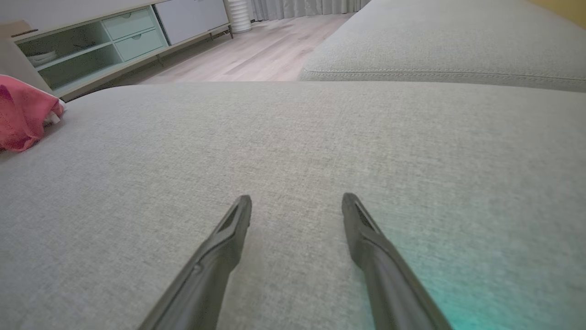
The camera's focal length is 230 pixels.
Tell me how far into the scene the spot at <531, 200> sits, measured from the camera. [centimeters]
That's 9.9 cm.
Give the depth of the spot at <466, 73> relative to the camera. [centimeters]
Around 34.5 cm.
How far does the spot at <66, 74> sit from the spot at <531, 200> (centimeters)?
224.4 cm or so.
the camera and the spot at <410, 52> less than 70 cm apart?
yes
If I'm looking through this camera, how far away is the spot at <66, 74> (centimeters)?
Close to 143.8 cm.
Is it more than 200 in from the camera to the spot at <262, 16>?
no
